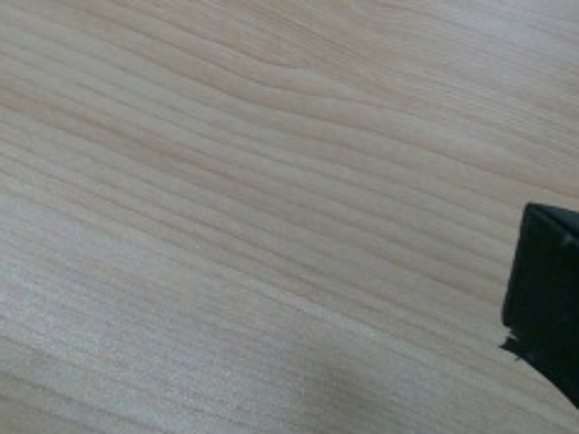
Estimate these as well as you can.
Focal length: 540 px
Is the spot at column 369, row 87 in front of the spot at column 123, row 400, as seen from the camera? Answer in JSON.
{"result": false}
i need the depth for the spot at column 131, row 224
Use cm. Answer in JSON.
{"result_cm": 13.3}
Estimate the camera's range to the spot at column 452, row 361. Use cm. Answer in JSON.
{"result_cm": 14.1}
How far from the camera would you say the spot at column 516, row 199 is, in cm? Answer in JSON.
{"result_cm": 17.3}
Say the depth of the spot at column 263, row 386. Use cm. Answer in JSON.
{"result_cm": 12.4}
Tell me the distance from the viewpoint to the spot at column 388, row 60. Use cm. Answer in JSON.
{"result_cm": 18.9}
